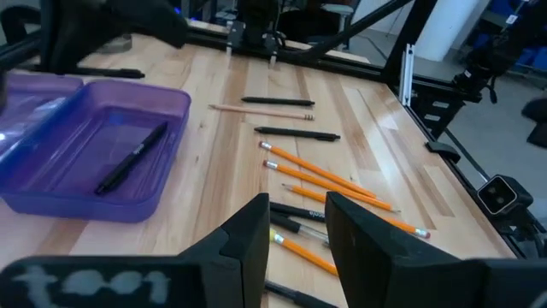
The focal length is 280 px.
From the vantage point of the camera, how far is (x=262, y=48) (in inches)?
25.86

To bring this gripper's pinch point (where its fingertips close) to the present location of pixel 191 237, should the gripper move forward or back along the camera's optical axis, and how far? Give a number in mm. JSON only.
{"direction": "forward", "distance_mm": 158}

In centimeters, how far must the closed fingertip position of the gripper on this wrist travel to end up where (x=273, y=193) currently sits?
23.1

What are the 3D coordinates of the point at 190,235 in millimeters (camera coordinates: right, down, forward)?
(-83, 77, 269)

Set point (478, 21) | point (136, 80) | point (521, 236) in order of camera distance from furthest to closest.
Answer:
point (478, 21) → point (136, 80) → point (521, 236)

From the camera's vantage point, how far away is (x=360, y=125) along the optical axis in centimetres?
52.0

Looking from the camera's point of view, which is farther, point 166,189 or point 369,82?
point 369,82

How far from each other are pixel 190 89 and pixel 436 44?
13.094 ft

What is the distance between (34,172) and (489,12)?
4880 millimetres

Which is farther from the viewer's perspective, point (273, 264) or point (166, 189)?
point (166, 189)

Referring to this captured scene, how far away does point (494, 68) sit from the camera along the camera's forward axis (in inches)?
27.38

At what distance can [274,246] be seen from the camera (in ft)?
0.922

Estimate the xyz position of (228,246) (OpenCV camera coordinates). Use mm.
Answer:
(-11, 21, 64)

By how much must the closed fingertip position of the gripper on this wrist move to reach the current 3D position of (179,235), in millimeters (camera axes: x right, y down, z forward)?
(-102, 57, 157)

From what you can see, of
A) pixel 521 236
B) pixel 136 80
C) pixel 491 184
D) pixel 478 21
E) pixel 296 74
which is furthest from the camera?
pixel 478 21

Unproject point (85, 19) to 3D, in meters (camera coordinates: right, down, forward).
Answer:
(-0.164, -0.118, 0.236)

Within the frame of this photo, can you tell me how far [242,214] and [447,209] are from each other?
15.77 inches

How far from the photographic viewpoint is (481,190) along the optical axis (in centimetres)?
40.5

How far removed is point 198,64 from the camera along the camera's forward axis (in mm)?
571

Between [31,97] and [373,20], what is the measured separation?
65.0 cm

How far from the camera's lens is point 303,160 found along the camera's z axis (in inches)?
15.81

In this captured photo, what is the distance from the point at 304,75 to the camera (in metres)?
0.646

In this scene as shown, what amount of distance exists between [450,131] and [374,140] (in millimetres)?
2466

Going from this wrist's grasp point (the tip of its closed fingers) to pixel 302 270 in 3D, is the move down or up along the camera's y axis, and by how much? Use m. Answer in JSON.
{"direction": "down", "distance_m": 0.091}

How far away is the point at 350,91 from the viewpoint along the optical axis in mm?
637

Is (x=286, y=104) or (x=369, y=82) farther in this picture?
(x=369, y=82)

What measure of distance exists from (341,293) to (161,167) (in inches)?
9.32
